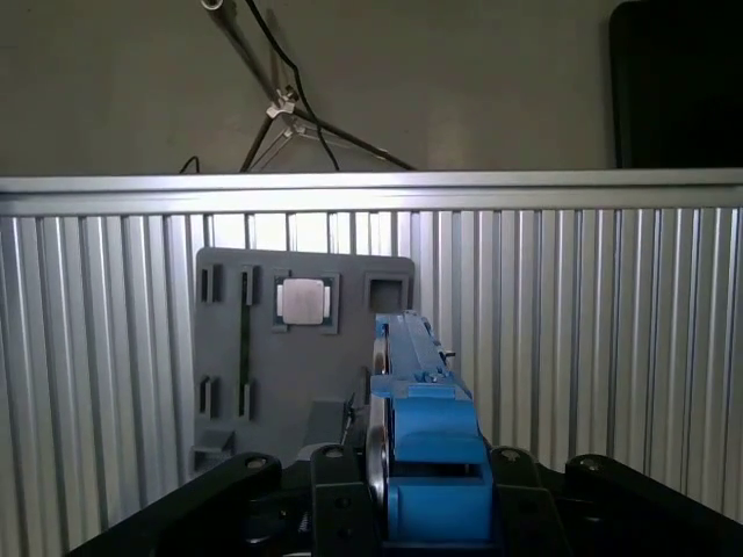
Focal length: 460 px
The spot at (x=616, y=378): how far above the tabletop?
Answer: about 0.0 cm
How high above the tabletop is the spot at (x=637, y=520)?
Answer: about 34.7 cm
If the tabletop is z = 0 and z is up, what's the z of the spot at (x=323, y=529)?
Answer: about 36.5 cm
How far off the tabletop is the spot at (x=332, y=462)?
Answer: about 34.0 cm
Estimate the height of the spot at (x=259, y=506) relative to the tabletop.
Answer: about 34.2 cm
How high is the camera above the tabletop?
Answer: about 44.3 cm
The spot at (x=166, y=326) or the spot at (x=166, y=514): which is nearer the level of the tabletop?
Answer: the spot at (x=166, y=326)
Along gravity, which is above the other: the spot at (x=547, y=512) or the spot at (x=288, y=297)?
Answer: the spot at (x=547, y=512)
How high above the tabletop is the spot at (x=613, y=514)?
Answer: about 34.1 cm
